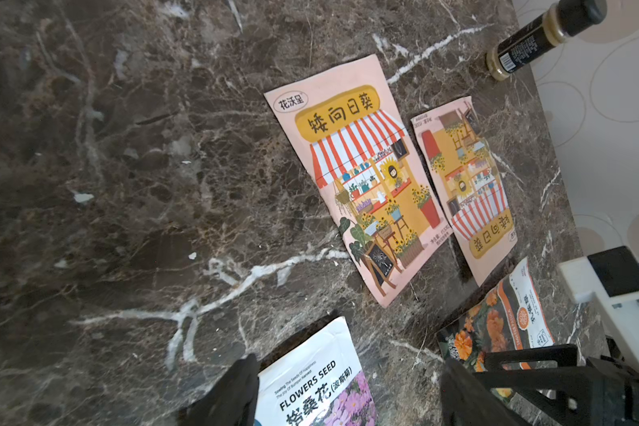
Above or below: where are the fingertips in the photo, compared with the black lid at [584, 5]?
below
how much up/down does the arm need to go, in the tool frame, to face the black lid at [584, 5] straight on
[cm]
14.3 up
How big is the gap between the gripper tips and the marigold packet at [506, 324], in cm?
28.5
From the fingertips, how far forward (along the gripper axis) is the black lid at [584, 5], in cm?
25.3
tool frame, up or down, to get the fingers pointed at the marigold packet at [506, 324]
down
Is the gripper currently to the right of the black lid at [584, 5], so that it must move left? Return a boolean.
false
